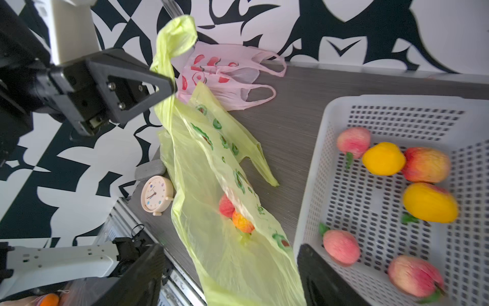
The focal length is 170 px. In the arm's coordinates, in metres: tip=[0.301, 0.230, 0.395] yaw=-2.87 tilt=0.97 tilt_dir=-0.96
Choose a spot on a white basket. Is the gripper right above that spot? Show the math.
White basket: pixel (352, 200)
Going straight down, the gripper lands at: (301, 242)
Gap right in the image ~ 0.111 m
Gap up in the image ~ 0.081 m
Image right, in the arm's axes = (cos(yaw), sin(yaw)) = (cos(-2.87), sin(-2.87)) = (-0.963, -0.268)
Image up, in the arm's axes = (-sin(yaw), cos(yaw)) = (0.268, -0.963)
Move = gap right * image right + gap up * image up = 0.111 * (-0.963, -0.268) + 0.081 * (0.268, -0.963) = (-0.085, -0.108) m
New position = tip + move = (0.301, 0.230) + (-0.085, -0.108) = (0.216, 0.122) m
Length of the move = sqrt((-0.085)**2 + (-0.108)**2) = 0.137 m
Lined up (within 0.02 m)? 0.137 >= 0.02, so no
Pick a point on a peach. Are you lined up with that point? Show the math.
Peach: pixel (426, 167)
Going straight down, the gripper lands at: (301, 242)
Gap right in the image ~ 0.228 m
Gap up in the image ~ 0.117 m
Image right, in the arm's axes = (cos(yaw), sin(yaw)) = (cos(-2.87), sin(-2.87)) = (-0.963, -0.268)
Image up, in the arm's axes = (-sin(yaw), cos(yaw)) = (0.268, -0.963)
Move = gap right * image right + gap up * image up = 0.228 * (-0.963, -0.268) + 0.117 * (0.268, -0.963) = (-0.188, -0.174) m
New position = tip + move = (0.301, 0.230) + (-0.188, -0.174) = (0.113, 0.056) m
Length of the move = sqrt((-0.188)**2 + (-0.174)**2) = 0.256 m
Lined up (within 0.02 m)? 0.256 >= 0.02, so no
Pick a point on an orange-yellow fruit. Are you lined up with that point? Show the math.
Orange-yellow fruit: pixel (430, 203)
Going straight down, the gripper lands at: (301, 242)
Gap right in the image ~ 0.215 m
Gap up in the image ~ 0.060 m
Image right, in the arm's axes = (cos(yaw), sin(yaw)) = (cos(-2.87), sin(-2.87)) = (-0.963, -0.268)
Image up, in the arm's axes = (-sin(yaw), cos(yaw)) = (0.268, -0.963)
Move = gap right * image right + gap up * image up = 0.215 * (-0.963, -0.268) + 0.060 * (0.268, -0.963) = (-0.191, -0.115) m
New position = tip + move = (0.301, 0.230) + (-0.191, -0.115) = (0.110, 0.115) m
Length of the move = sqrt((-0.191)**2 + (-0.115)**2) = 0.223 m
Lined up (within 0.02 m)? 0.223 >= 0.02, so no
